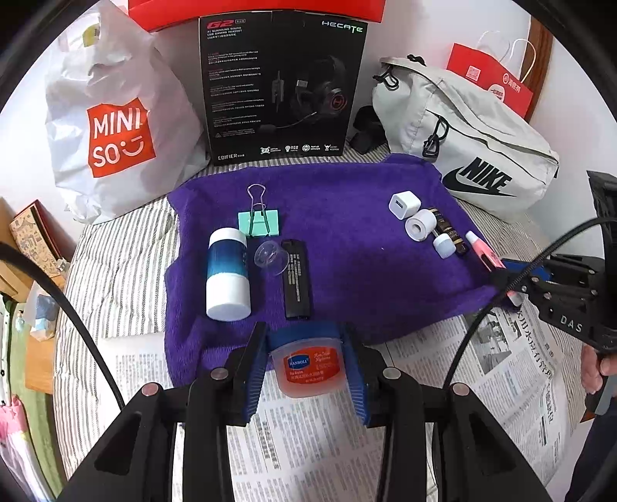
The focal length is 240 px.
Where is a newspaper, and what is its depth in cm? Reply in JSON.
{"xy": [308, 443], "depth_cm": 14.2}
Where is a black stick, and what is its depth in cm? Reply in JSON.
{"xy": [295, 279], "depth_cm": 20.4}
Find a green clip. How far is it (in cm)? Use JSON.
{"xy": [258, 222], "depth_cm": 23.7}
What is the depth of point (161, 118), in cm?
17.9
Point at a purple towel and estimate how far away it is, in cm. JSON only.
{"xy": [347, 270], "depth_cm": 22.7}
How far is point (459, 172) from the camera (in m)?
0.281
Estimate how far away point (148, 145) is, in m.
0.190
